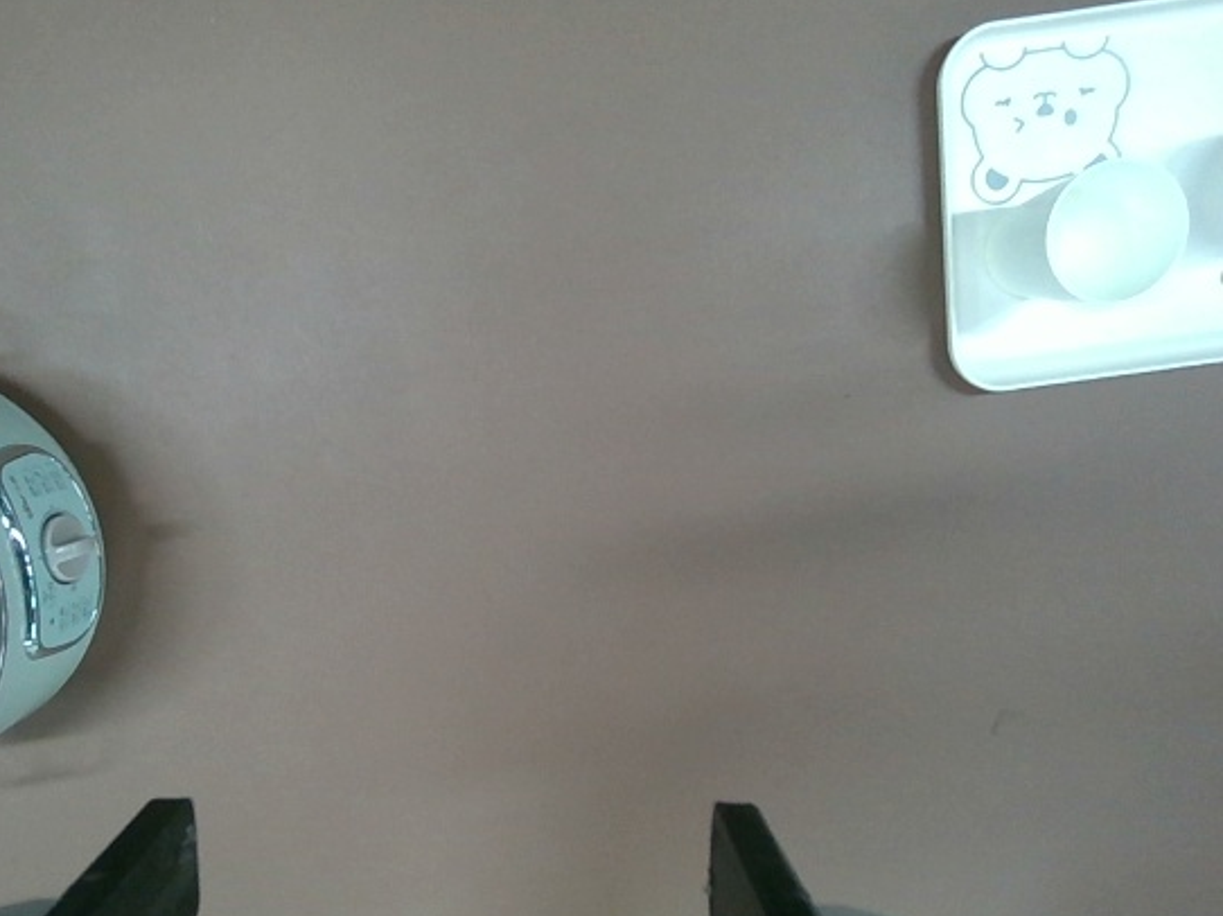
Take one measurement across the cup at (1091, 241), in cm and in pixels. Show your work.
Actual span ≈ 7.2 cm
Endpoints: (1064, 184), (1119, 300)
Span in pixels = sqrt((1119 - 1064)^2 + (300 - 184)^2) = 128 px
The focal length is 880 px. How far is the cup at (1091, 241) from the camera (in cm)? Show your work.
Distance = focal length * actual span / span in pixels = 880 * 7.2 / 128 = 49.5 cm
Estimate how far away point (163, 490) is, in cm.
58.1
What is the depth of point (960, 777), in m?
0.62
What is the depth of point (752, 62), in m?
0.53
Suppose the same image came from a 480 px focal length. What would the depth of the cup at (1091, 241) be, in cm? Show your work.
Distance = focal length * actual span / span in pixels = 480 * 7.2 / 128 = 27.0 cm
